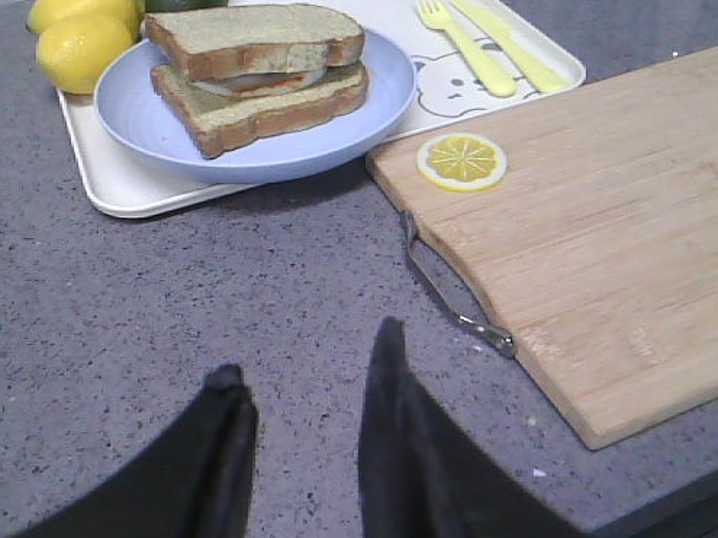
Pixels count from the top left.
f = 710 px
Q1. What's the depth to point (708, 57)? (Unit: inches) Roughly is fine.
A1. 22 inches

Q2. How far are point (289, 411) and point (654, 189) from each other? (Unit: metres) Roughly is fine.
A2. 0.26 metres

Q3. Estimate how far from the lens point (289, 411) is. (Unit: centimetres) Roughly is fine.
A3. 35 centimetres

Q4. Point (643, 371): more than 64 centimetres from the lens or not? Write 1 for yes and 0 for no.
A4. 0

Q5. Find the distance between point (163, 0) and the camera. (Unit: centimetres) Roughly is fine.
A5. 56 centimetres

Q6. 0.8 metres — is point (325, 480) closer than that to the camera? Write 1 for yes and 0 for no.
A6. 1

